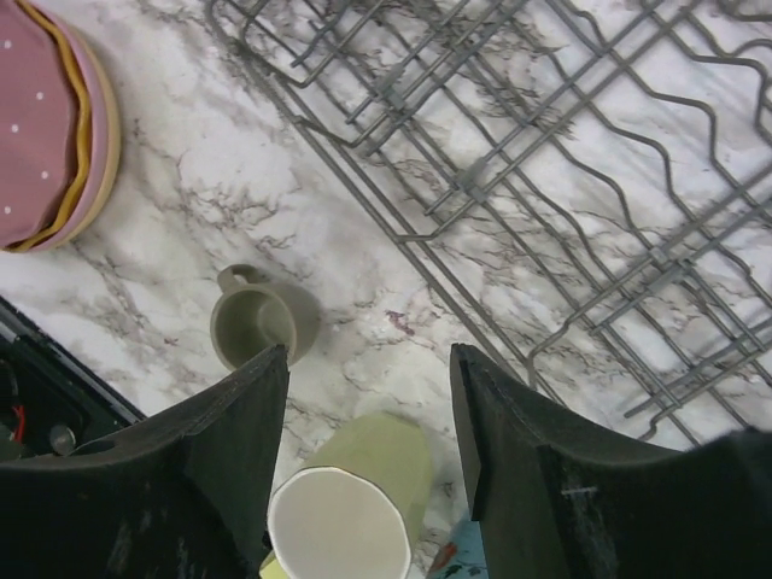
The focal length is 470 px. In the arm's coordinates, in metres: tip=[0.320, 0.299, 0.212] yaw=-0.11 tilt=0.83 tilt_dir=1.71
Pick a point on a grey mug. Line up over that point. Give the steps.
Grey mug: pixel (258, 314)
Going straight down, the gripper lands at: (454, 299)
Error right in the image ≈ -0.149 m
Error up in the image ≈ -0.012 m
Image right, in the arm's axes = (cos(yaw), sin(yaw)) = (cos(-0.11), sin(-0.11)) = (0.994, -0.110)
Image up, in the arm's axes = (-sin(yaw), cos(yaw)) = (0.110, 0.994)
Move = error right * image right + error up * image up = -0.149 * (0.994, -0.110) + (-0.012) * (0.110, 0.994) = (-0.149, 0.004) m
New position = tip + move = (0.320, 0.299) + (-0.149, 0.004) = (0.171, 0.303) m
Distance to move = sqrt((-0.149)^2 + 0.004^2) = 0.149 m
Lined up before moving (within 0.02 m)? 0.149 >= 0.02, so no
